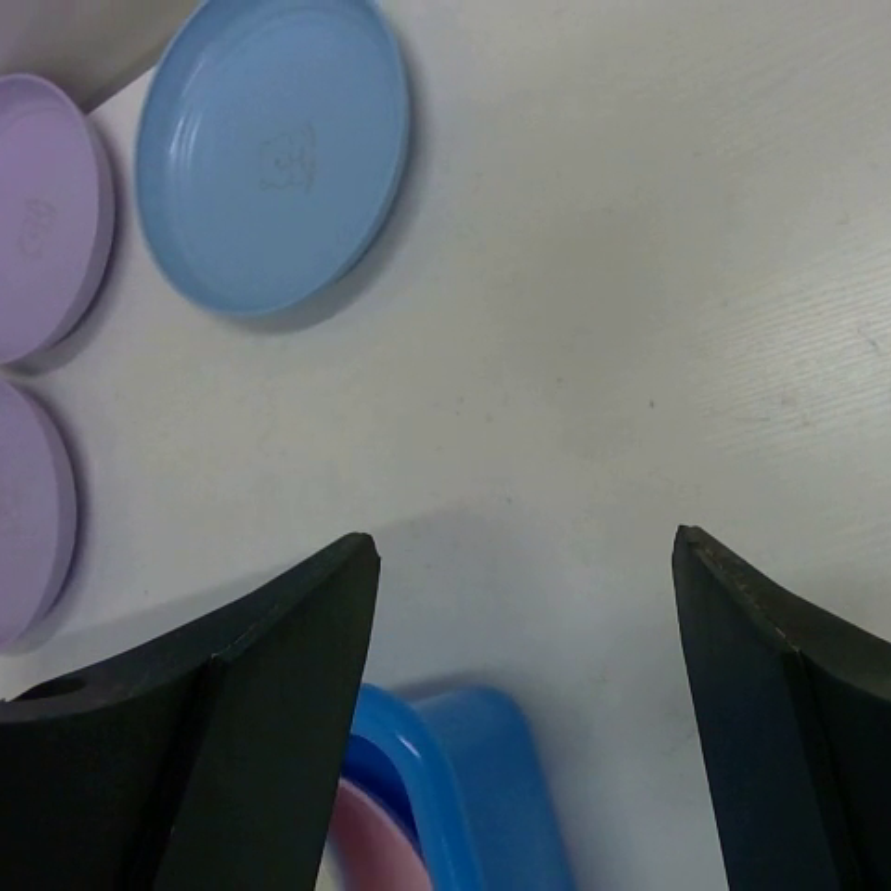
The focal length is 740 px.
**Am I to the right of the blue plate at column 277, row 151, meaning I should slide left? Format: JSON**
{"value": true}

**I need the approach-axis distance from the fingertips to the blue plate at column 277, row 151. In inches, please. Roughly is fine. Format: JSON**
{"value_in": 13}

